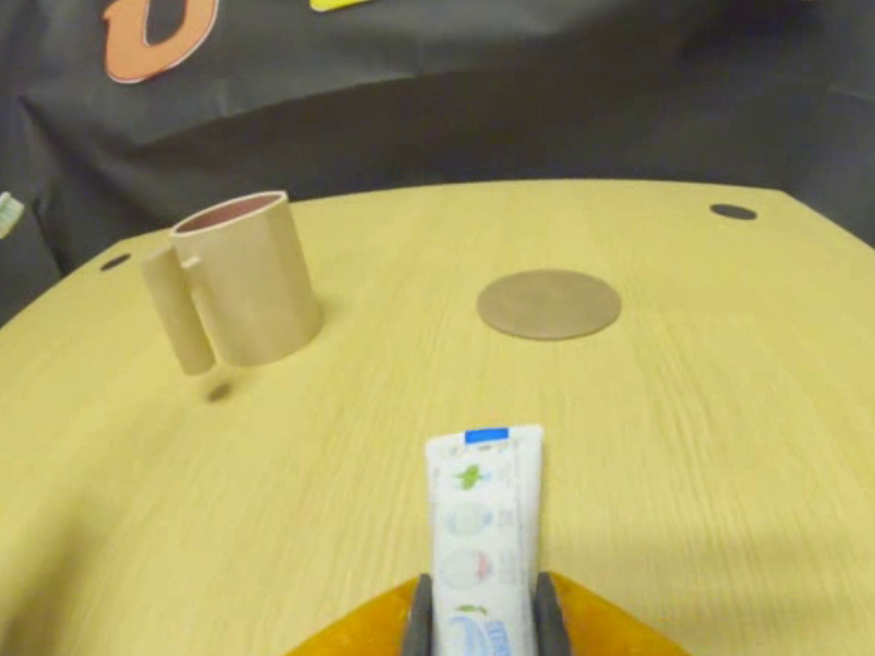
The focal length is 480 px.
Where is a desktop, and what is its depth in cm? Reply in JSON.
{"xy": [805, 459], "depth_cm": 18.3}
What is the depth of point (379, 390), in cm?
24.4
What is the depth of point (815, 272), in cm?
33.1
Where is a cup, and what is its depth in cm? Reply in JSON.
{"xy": [244, 278], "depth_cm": 23.7}
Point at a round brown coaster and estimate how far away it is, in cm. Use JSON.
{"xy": [551, 304], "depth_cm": 30.2}
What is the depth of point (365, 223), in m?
0.478
